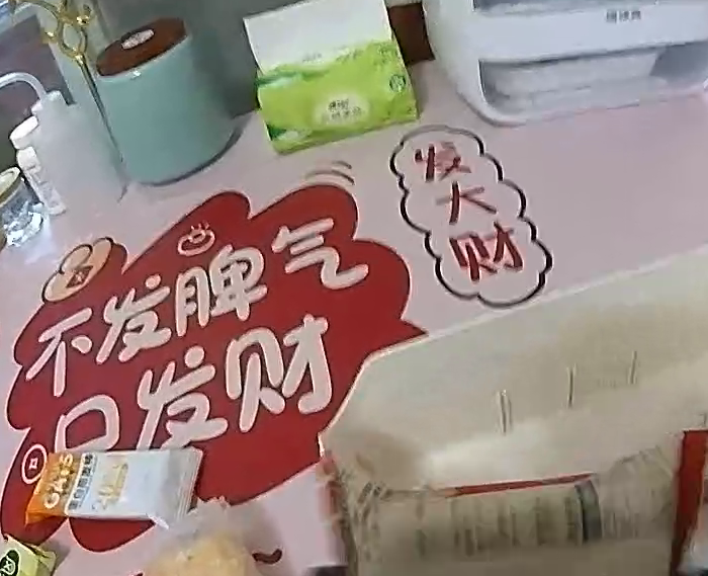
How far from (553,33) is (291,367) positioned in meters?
0.310

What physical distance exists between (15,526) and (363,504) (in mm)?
361

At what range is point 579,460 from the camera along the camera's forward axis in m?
0.288

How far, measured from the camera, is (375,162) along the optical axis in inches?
20.17

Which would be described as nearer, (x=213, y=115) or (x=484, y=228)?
(x=484, y=228)

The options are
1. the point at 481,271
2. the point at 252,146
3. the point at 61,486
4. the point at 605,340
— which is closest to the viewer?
the point at 605,340

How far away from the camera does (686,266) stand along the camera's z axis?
0.857 feet

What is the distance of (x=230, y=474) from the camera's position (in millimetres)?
340

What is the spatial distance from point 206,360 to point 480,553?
12.97 inches

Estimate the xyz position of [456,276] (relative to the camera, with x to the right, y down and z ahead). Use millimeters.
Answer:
(66, -7, 401)

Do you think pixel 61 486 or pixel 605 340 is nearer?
pixel 605 340

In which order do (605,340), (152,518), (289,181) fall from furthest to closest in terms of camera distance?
1. (289,181)
2. (152,518)
3. (605,340)

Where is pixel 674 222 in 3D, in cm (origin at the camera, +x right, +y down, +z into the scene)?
(22.0, -5.4, 39.6)

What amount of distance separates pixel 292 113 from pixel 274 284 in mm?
170

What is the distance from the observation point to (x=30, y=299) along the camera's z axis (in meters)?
0.520

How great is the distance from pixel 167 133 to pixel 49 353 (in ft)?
0.704

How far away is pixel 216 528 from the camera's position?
28.4cm

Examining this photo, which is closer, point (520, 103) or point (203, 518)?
point (203, 518)

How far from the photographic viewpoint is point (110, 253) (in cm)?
52.4

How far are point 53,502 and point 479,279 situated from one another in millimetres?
304

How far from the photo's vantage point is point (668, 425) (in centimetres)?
28.7

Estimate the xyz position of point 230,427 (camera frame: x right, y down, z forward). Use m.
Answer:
(-0.076, 0.080, 0.362)

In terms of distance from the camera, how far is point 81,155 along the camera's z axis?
1.807ft
